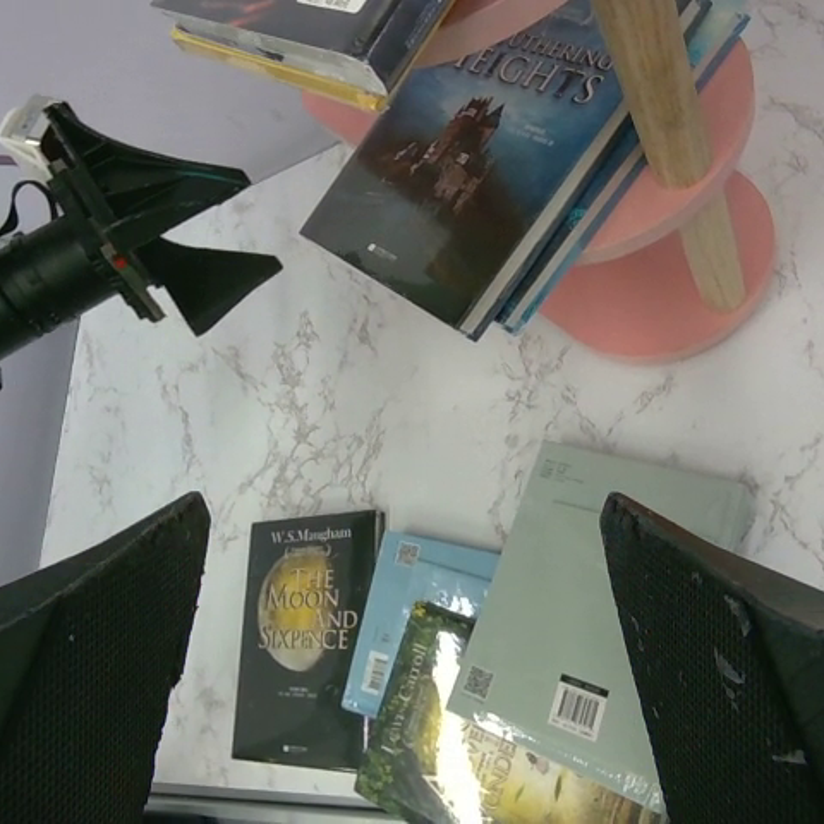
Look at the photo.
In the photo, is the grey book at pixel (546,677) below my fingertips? Yes.
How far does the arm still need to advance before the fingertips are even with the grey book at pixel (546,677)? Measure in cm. 7.7 cm more.
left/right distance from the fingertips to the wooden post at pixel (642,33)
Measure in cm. For the wooden post at pixel (642,33): 9.8 cm right.
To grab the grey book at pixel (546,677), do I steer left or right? Right, that's it.
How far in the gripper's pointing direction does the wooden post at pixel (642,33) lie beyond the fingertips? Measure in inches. Roughly 8.2 in.
